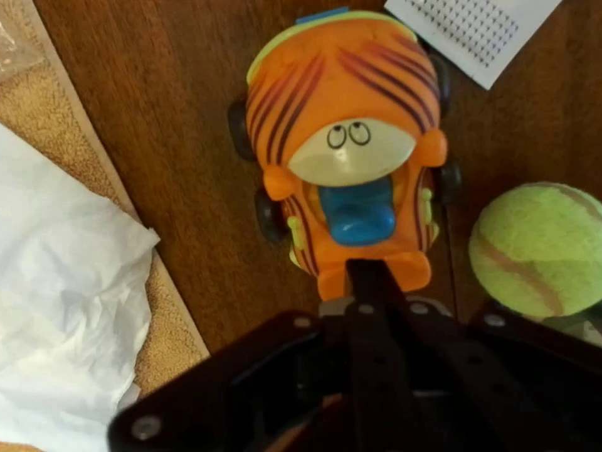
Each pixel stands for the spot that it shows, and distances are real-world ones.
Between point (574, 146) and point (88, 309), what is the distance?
0.824 ft

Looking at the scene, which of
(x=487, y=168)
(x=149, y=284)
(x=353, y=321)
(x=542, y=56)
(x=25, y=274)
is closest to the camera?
(x=353, y=321)

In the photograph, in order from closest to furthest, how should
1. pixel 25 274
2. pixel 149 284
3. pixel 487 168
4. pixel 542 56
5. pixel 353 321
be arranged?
1. pixel 353 321
2. pixel 25 274
3. pixel 542 56
4. pixel 487 168
5. pixel 149 284

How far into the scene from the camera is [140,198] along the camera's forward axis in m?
0.243

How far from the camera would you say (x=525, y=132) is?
0.754 feet

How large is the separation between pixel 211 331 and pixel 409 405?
20.9 cm

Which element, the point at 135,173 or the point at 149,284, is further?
the point at 149,284

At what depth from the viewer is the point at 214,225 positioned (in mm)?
249

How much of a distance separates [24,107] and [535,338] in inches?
9.24

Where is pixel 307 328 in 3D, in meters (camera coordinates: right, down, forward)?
(0.002, 0.026, 0.117)

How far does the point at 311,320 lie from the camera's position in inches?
4.73

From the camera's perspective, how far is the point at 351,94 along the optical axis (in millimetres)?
146

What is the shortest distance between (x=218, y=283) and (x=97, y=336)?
69 mm

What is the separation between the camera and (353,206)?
0.522ft

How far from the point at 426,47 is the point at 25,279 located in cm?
20.7

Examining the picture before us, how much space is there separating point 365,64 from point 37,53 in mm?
160

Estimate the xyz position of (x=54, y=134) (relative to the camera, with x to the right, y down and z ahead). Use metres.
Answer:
(-0.122, -0.045, 0.224)

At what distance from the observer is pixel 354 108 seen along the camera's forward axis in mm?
146

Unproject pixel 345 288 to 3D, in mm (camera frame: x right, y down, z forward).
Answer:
(15, 22, 159)

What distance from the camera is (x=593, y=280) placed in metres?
0.193

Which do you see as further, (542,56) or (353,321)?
(542,56)

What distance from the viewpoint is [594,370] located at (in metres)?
0.103

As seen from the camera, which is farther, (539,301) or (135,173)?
(135,173)
